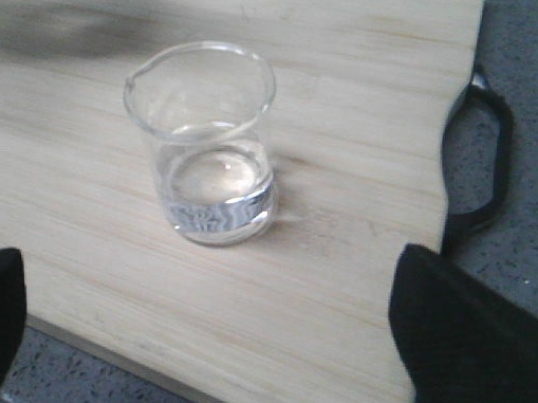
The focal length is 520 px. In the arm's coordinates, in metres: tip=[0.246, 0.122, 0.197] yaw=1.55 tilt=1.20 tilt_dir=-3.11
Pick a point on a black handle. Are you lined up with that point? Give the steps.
Black handle: pixel (461, 224)
Going straight down, the gripper lands at: (246, 388)
Offset right in the picture ≈ 0.084 m
Offset up in the picture ≈ 0.058 m
Picture right, in the arm's axes = (cos(yaw), sin(yaw)) = (cos(1.55), sin(1.55)) = (0.021, 1.000)
Picture up, in the arm's axes = (-sin(yaw), cos(yaw)) = (-1.000, 0.021)
Move = offset right * picture right + offset up * picture up = 0.084 * (0.021, 1.000) + 0.058 * (-1.000, 0.021) = (-0.056, 0.085) m
New position = tip + move = (0.246, 0.122) + (-0.056, 0.085) = (0.190, 0.207) m
Length of the move = sqrt((-0.056)^2 + 0.085^2) = 0.102 m
Lined up (within 0.02 m)? 0.102 >= 0.02, so no
